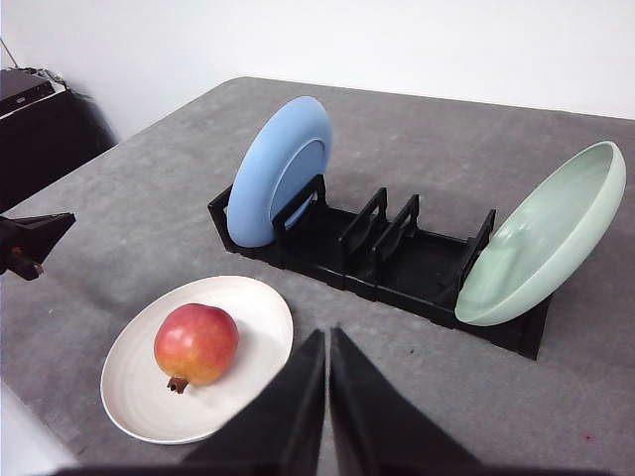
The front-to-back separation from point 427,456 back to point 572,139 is 0.61 m.
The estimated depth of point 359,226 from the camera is 0.53 m.
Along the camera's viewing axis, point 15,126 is 1.45 m out.
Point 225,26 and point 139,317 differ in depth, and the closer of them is point 139,317.
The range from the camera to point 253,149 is 0.45 m.
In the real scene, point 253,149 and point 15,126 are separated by 1.39 m, point to point.
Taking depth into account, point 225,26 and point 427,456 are 1.13 m apart.
